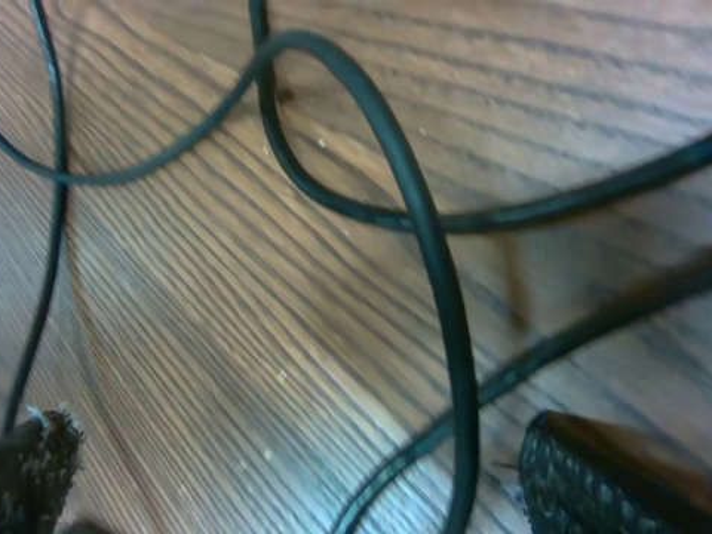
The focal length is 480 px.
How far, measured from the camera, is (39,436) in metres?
0.076

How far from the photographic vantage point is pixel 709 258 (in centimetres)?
9.3

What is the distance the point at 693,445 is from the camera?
0.303 ft

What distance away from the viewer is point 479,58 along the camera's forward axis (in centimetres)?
11.5

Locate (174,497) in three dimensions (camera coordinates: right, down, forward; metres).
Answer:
(-0.059, 0.075, 0.151)

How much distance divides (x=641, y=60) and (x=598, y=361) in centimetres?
6.0

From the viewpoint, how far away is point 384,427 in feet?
0.391

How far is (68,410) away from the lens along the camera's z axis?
0.593ft

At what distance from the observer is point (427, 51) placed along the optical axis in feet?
0.395

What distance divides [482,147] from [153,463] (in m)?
0.142

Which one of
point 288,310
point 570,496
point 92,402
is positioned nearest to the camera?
point 570,496

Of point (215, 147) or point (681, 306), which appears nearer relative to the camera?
point (681, 306)

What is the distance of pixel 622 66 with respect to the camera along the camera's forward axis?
101mm

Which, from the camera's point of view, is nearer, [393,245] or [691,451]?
[691,451]

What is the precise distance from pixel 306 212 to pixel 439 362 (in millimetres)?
54

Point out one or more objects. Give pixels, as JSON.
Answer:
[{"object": "cable strand", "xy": [460, 373]}]

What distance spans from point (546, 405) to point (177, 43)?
161 millimetres

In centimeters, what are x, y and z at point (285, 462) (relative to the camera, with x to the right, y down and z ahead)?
(-2.0, 5.4, 13.2)
